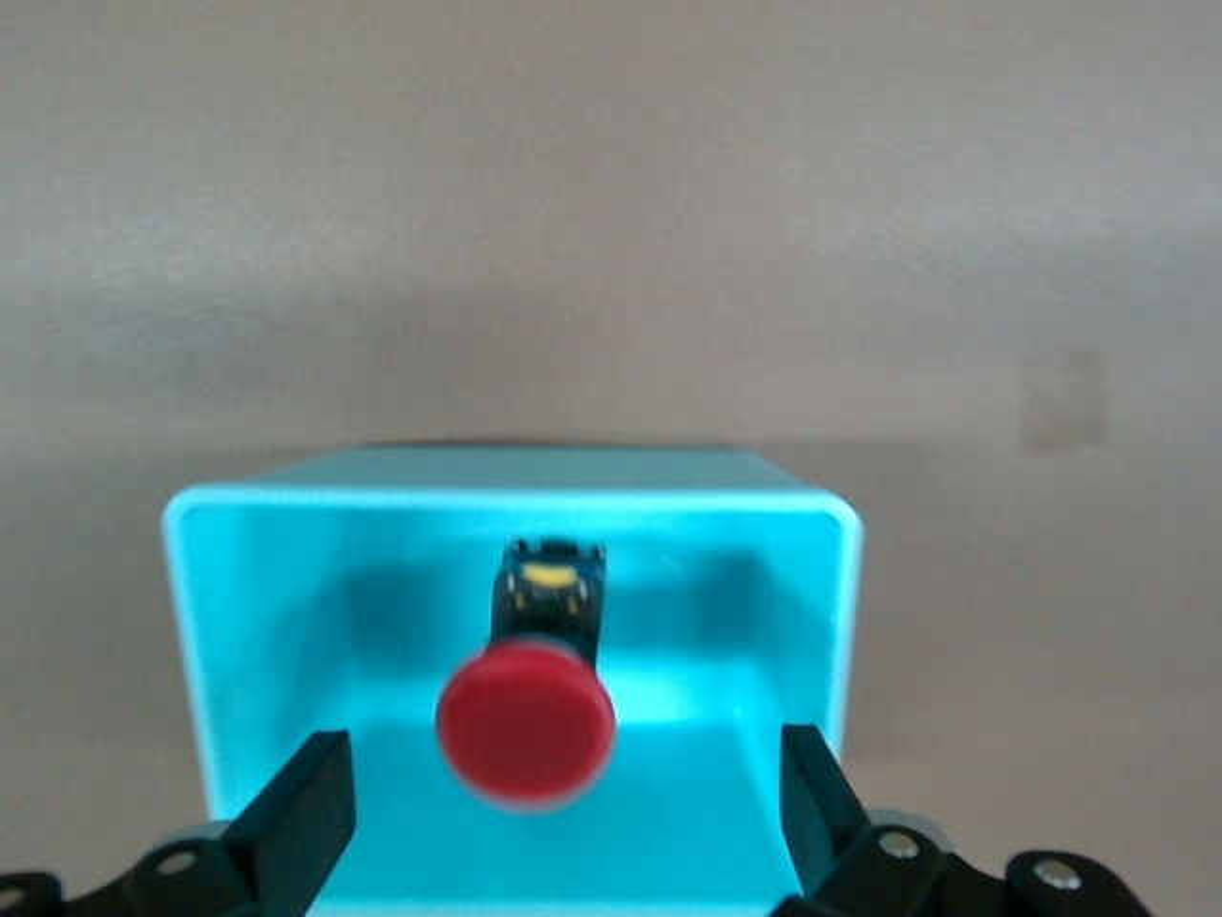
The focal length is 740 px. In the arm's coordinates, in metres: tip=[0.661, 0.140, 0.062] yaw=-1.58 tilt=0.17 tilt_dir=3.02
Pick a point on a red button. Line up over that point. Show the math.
Red button: pixel (524, 711)
Spot straight below the gripper: (570, 746)
Offset right in the picture ≈ -0.008 m
Offset up in the picture ≈ 0.015 m
Picture right, in the arm's axes = (cos(yaw), sin(yaw)) = (cos(-1.58), sin(-1.58)) = (-0.009, -1.000)
Picture up, in the arm's axes = (-sin(yaw), cos(yaw)) = (1.000, -0.009)
Move = offset right * picture right + offset up * picture up = -0.008 * (-0.009, -1.000) + 0.015 * (1.000, -0.009) = (0.015, 0.008) m
Goal = tip + move = (0.661, 0.140) + (0.015, 0.008) = (0.676, 0.148) m
Distance to move = sqrt(0.015^2 + 0.008^2) = 0.017 m
Lined up already (within 0.02 m)? 0.017 < 0.02, so yes
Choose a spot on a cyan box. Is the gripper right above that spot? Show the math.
Cyan box: pixel (333, 574)
Spot straight below the gripper: (570, 746)
Offset right in the picture ≈ -0.074 m
Offset up in the picture ≈ 0.017 m
Picture right, in the arm's axes = (cos(yaw), sin(yaw)) = (cos(-1.58), sin(-1.58)) = (-0.009, -1.000)
Picture up, in the arm's axes = (-sin(yaw), cos(yaw)) = (1.000, -0.009)
Move = offset right * picture right + offset up * picture up = -0.074 * (-0.009, -1.000) + 0.017 * (1.000, -0.009) = (0.018, 0.074) m
Goal = tip + move = (0.661, 0.140) + (0.018, 0.074) = (0.679, 0.214) m
Distance to move = sqrt(0.018^2 + 0.074^2) = 0.076 m
Lined up (within 0.02 m)? 0.076 >= 0.02, so no
